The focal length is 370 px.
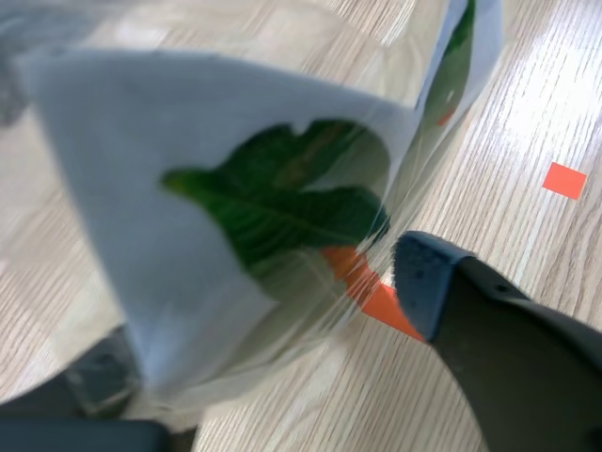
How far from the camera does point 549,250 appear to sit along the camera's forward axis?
0.210 m

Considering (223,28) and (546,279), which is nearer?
(546,279)

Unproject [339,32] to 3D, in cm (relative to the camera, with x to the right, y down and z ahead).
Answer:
(2.9, -16.5, 30.1)

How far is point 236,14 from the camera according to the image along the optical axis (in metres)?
0.325

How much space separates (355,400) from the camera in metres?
0.200

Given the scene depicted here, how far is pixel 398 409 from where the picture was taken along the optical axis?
0.195 m

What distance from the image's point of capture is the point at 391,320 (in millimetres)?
211

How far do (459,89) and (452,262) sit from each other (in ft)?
0.667

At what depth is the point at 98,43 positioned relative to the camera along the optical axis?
34.0 cm

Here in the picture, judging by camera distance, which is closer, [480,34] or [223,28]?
[480,34]

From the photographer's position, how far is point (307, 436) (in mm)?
198

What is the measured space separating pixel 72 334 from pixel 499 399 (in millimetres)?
250

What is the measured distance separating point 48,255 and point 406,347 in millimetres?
255

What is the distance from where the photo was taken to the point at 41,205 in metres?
0.295

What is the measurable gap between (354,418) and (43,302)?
0.715 ft

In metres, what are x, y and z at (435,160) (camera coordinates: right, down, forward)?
(0.086, -0.048, 0.242)

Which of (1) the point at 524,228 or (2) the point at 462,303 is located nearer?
(2) the point at 462,303
